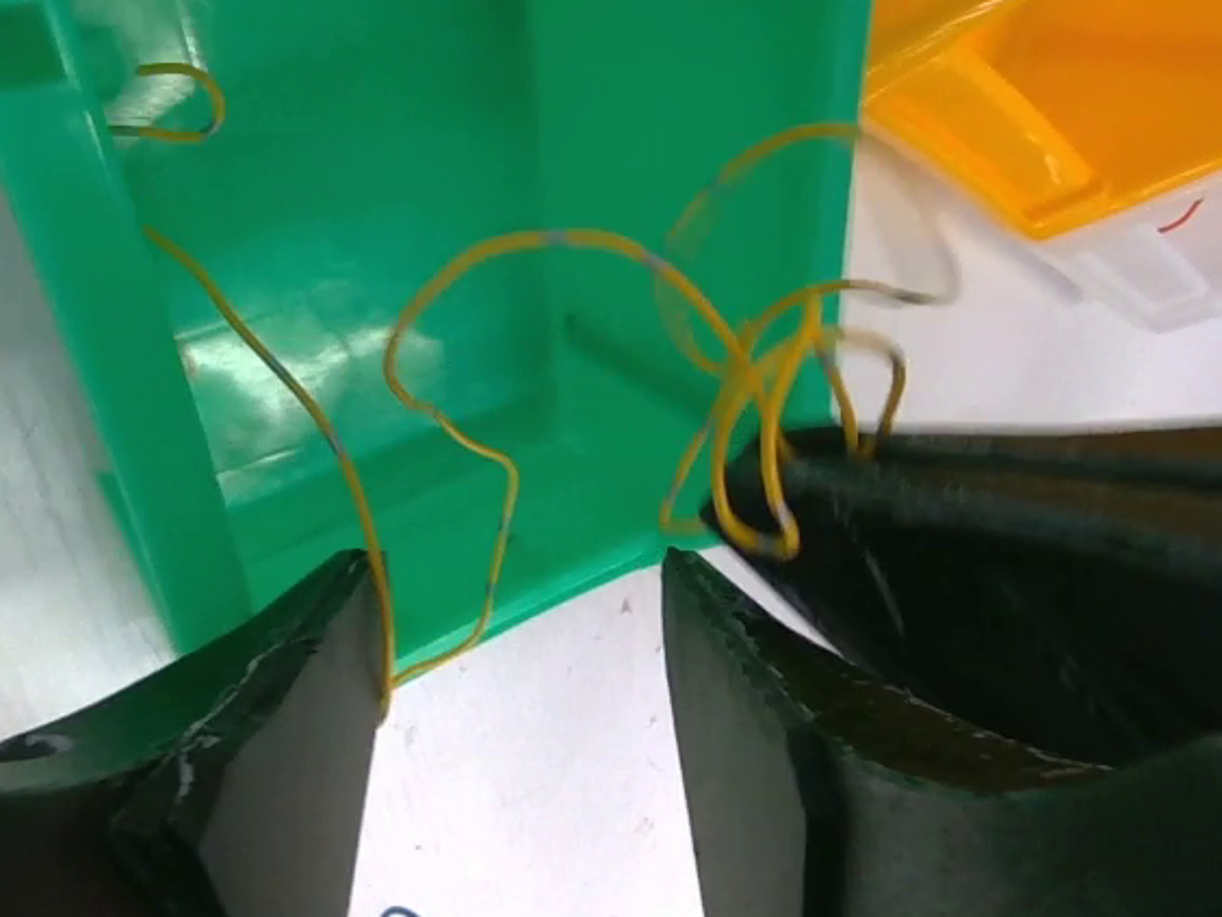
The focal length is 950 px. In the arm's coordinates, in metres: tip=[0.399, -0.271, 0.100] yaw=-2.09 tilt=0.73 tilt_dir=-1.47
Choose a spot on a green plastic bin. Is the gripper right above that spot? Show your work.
Green plastic bin: at (497, 76)
Spot straight below the gripper: (311, 402)
Error right in the image ≈ 0.048 m
Error up in the image ≈ 0.064 m
Image right, in the arm's axes = (cos(yaw), sin(yaw)) = (cos(-2.09), sin(-2.09)) = (-0.496, -0.868)
Image up, in the arm's axes = (-sin(yaw), cos(yaw)) = (0.868, -0.496)
Move = error right * image right + error up * image up = 0.048 * (-0.496, -0.868) + 0.064 * (0.868, -0.496) = (0.032, -0.073) m
New position = tip + move = (0.399, -0.271) + (0.032, -0.073) = (0.431, -0.344) m
Length of the move = sqrt(0.032^2 + (-0.073)^2) = 0.080 m
Lined up (within 0.02 m)? 0.080 >= 0.02, so no
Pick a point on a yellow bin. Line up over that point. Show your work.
Yellow bin: at (1103, 55)
Spot straight below the gripper: (311, 402)
Error right in the image ≈ 0.241 m
Error up in the image ≈ 0.063 m
Image right, in the arm's axes = (cos(yaw), sin(yaw)) = (cos(-2.09), sin(-2.09)) = (-0.496, -0.868)
Image up, in the arm's axes = (-sin(yaw), cos(yaw)) = (0.868, -0.496)
Move = error right * image right + error up * image up = 0.241 * (-0.496, -0.868) + 0.063 * (0.868, -0.496) = (-0.065, -0.240) m
New position = tip + move = (0.399, -0.271) + (-0.065, -0.240) = (0.334, -0.511) m
Length of the move = sqrt((-0.065)^2 + (-0.240)^2) = 0.249 m
Lined up to begin with (within 0.02 m)? 0.249 >= 0.02, so no
